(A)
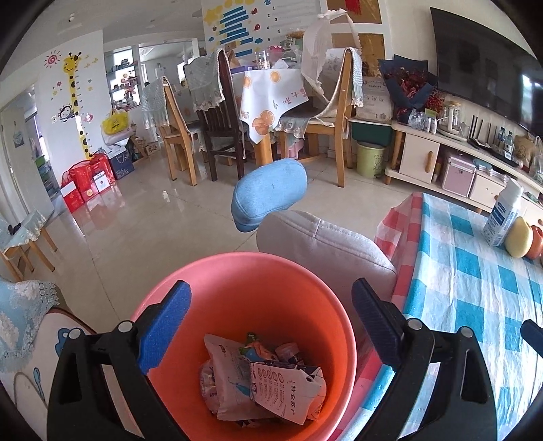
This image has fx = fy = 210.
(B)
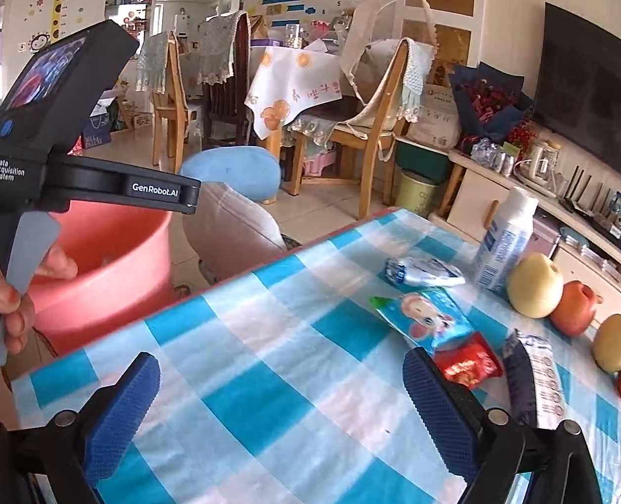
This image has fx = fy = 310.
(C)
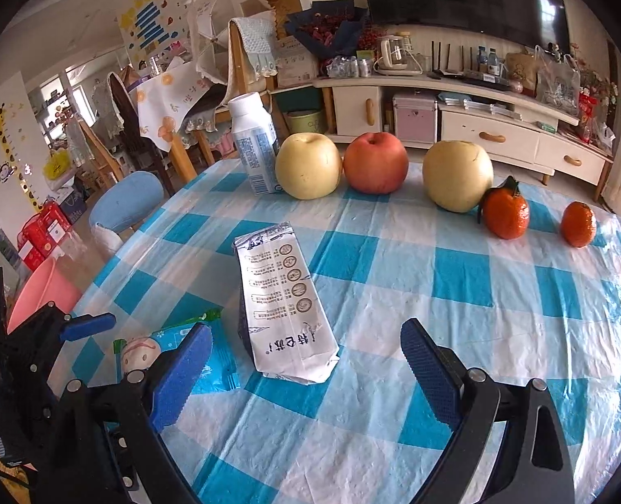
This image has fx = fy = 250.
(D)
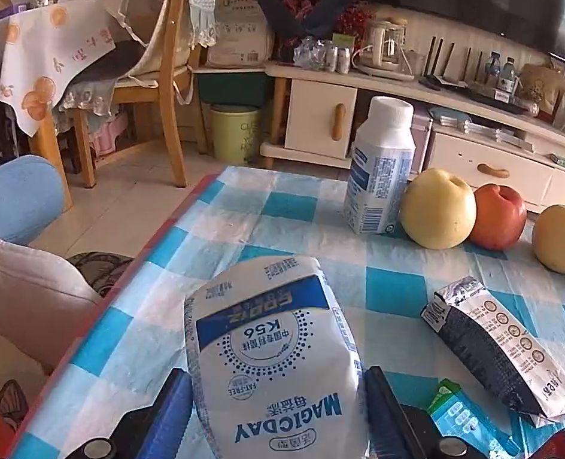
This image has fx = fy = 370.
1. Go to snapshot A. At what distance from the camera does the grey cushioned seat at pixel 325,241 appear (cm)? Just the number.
29.4
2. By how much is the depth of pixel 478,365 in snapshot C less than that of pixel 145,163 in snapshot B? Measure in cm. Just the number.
173.3
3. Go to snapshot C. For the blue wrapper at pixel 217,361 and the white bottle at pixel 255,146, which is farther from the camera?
white bottle
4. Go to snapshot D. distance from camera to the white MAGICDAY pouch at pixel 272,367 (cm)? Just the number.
10.5
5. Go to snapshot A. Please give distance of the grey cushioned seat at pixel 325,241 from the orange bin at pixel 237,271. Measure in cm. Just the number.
13.8
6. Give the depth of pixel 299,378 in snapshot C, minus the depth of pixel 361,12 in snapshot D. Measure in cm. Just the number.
-115.5
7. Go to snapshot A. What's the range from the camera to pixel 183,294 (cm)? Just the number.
9.8
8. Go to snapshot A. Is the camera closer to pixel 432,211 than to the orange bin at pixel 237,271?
nope
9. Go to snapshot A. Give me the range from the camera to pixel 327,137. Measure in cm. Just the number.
165.4
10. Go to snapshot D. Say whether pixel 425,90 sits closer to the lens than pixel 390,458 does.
nope
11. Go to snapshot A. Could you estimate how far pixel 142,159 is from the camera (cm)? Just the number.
255.9
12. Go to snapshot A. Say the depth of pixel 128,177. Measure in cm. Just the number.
209.9
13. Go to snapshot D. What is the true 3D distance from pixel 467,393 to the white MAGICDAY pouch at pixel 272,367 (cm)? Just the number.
18.3
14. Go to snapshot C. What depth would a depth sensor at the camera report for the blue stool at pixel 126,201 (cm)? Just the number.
55.5
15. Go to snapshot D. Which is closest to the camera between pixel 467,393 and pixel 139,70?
pixel 467,393
